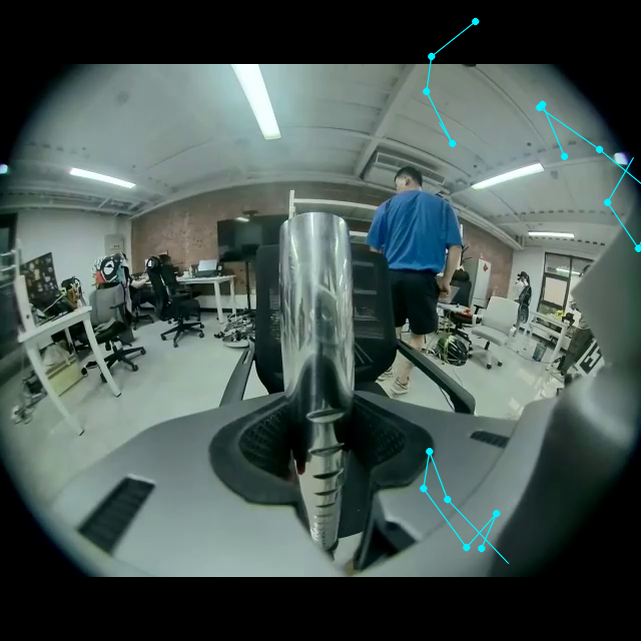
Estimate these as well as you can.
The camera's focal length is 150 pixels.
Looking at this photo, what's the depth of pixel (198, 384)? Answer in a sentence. I'd say 3.6 ft.
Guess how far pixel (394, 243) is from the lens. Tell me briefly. 2.8 ft.
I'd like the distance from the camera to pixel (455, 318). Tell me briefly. About 6.6 ft.
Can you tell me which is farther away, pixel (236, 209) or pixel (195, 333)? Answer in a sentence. I think pixel (236, 209).
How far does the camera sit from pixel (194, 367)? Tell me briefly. Looks like 4.3 ft.
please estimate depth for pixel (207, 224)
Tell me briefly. Maybe 8.1 ft.
